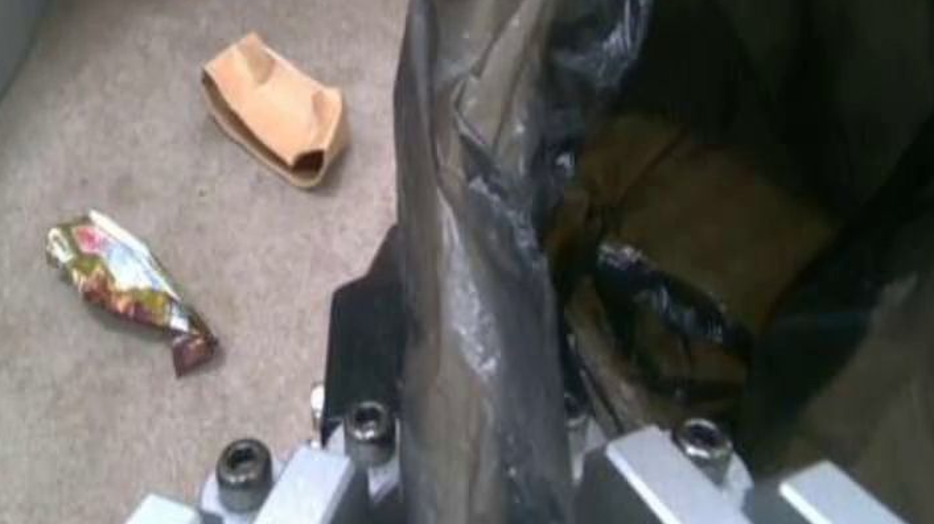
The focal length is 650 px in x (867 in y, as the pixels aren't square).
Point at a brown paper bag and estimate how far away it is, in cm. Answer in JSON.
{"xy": [288, 118], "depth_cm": 72.9}
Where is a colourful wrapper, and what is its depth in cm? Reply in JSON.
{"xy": [107, 263], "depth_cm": 60.3}
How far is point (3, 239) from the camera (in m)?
0.647
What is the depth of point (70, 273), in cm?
58.5
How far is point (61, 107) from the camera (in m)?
0.781
